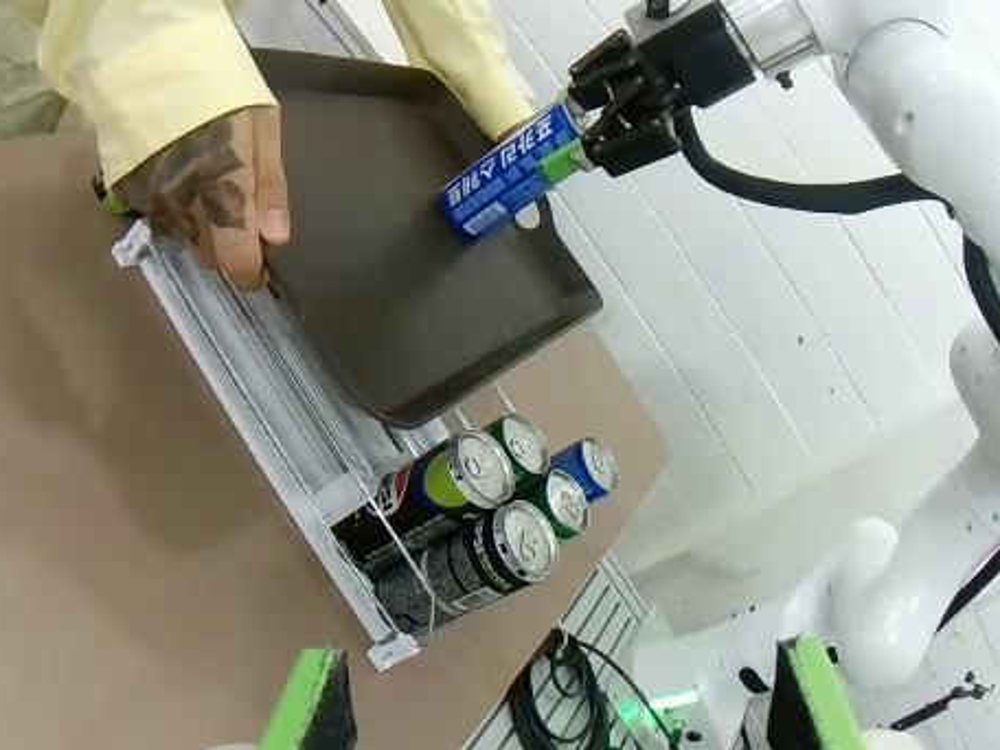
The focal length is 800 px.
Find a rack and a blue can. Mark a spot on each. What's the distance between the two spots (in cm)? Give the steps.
Rack: at (325, 452), depth ≈ 61.6 cm
Blue can: at (525, 167), depth ≈ 58.3 cm
Gap in the image plane ≈ 26.6 cm
Depth gap = 61.6 − 58.3 = 3.3 cm
Total distance = √(gap in the image plane² + depth gap²) = √(26.6² + 3.3²) = 26.8 cm
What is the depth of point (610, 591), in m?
1.095
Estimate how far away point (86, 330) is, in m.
0.515
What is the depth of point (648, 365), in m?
2.112
